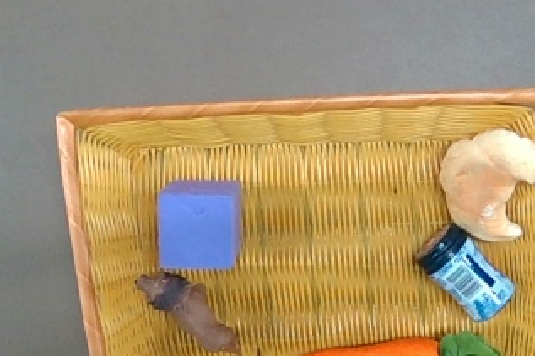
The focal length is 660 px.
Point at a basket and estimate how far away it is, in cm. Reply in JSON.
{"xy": [336, 171], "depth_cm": 57.4}
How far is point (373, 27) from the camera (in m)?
0.562
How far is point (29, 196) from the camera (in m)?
0.584
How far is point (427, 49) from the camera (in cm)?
56.4
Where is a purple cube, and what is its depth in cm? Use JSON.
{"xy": [198, 211], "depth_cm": 51.7}
